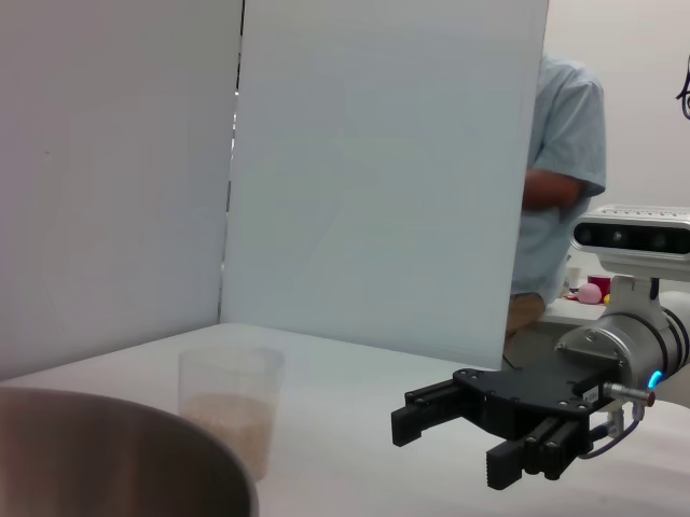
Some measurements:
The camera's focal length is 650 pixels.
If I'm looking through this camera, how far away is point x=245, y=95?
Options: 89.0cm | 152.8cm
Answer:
89.0cm
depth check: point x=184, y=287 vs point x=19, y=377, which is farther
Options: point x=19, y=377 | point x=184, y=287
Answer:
point x=184, y=287
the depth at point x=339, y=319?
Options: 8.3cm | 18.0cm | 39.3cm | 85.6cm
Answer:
85.6cm
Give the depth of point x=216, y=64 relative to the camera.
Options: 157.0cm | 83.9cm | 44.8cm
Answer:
83.9cm
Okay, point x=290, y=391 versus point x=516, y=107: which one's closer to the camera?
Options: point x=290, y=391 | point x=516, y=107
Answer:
point x=290, y=391
